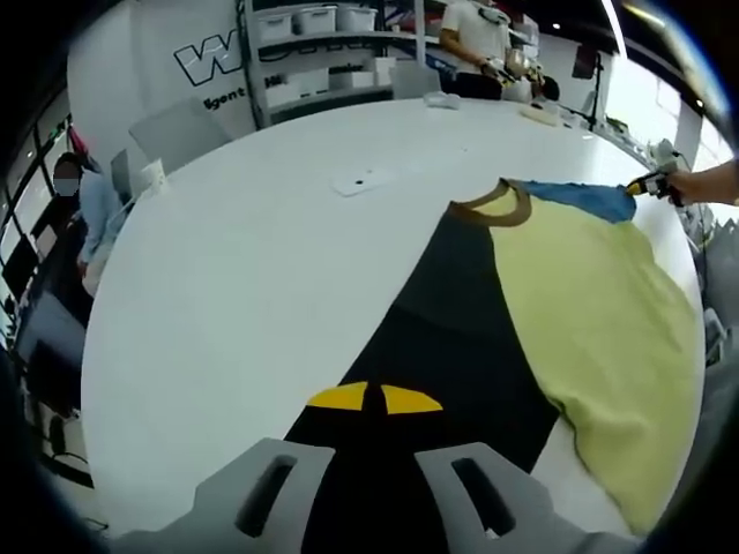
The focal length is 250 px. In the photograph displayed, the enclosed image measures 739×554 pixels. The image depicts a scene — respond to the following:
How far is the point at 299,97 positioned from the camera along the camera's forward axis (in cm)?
145.0

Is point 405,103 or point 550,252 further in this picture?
point 405,103

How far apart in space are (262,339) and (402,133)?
0.48 meters

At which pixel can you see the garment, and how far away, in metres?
(497, 346), 0.147 metres

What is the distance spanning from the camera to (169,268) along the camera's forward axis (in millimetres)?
226

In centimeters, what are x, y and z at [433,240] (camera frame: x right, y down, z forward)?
(5.4, -3.3, 21.8)

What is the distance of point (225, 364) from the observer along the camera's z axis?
0.15 metres

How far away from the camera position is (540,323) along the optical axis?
153mm

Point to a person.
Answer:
[479, 40]

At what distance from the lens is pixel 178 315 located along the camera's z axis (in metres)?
0.18

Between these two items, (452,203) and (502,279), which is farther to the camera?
(452,203)

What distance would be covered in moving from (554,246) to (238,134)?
247.3 centimetres

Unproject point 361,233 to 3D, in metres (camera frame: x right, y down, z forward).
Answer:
(-0.012, -0.042, 0.235)

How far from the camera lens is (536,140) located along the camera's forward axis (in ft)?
1.63

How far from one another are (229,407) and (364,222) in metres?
0.21

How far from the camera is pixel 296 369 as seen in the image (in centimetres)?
14.9

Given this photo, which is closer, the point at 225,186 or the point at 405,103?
the point at 225,186

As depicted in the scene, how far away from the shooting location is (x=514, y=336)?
5.93 inches

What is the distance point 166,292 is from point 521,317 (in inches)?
13.57

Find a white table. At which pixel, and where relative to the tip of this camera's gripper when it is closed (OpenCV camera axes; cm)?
(254, 277), offset (-10.7, -5.0, 8.1)

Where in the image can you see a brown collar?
[492,206]
